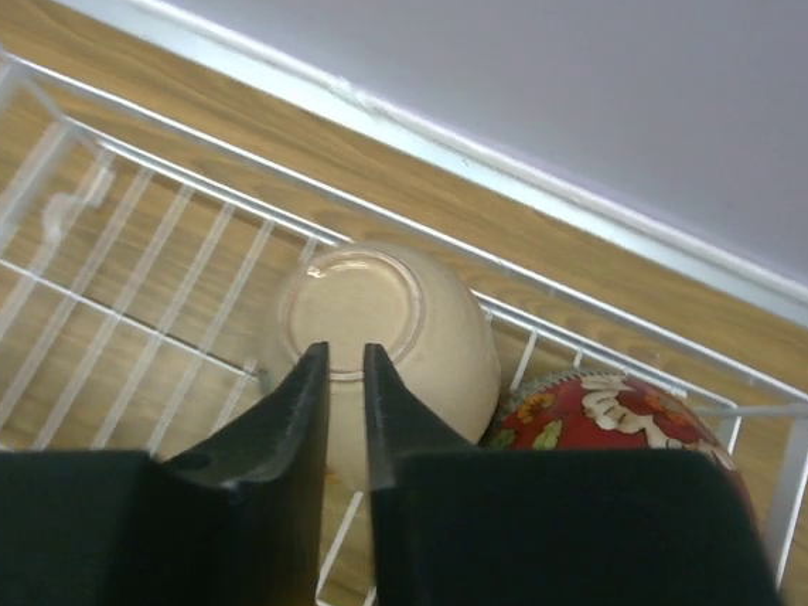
- Estimate how much forward motion is left before the fingertips come level with the bowl @ column 360, row 293.
Options: 0.06 m | 0.22 m | 0.03 m | 0.11 m
- 0.06 m
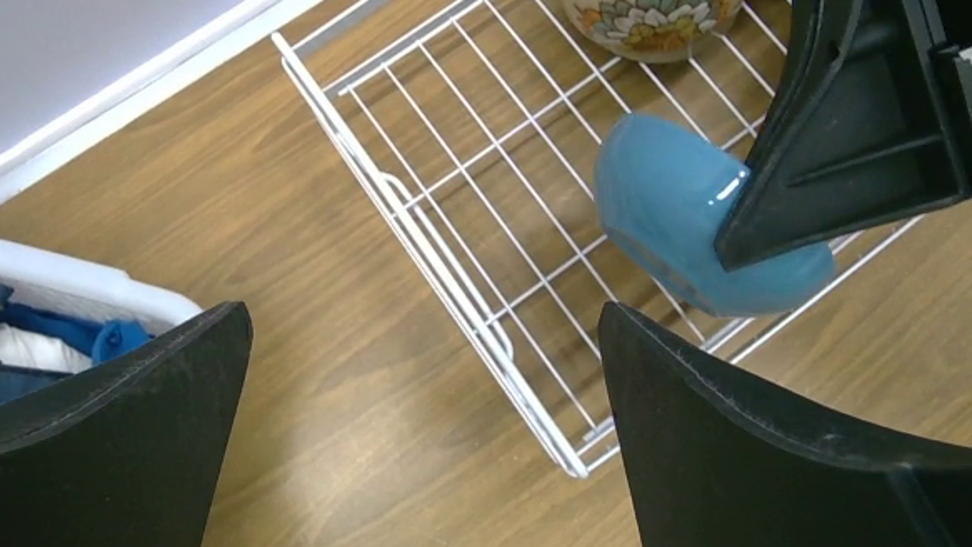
- Estimate how much forward motion is left before the fingertips come level with the rack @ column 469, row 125.
Options: 0.15 m | 0.27 m
- 0.27 m
